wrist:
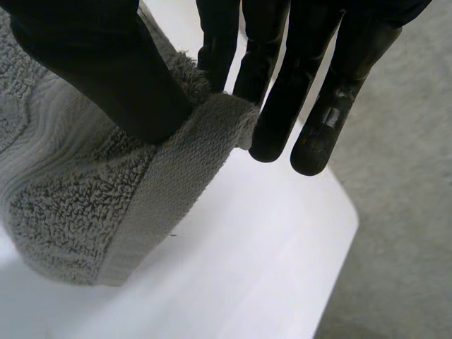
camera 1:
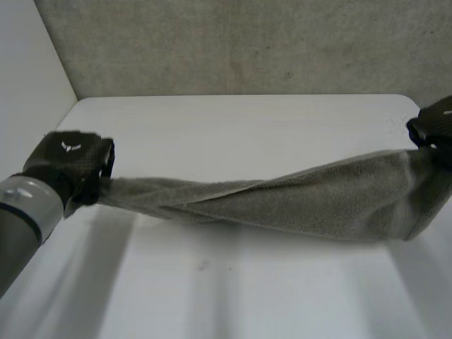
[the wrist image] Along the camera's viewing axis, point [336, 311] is 86.7 centimetres out.
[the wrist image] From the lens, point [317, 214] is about 58.4 centimetres away.
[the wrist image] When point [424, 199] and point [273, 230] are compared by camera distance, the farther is point [424, 199].
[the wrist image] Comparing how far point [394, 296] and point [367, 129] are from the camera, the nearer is point [367, 129].
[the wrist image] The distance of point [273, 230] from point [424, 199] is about 39.6 centimetres.
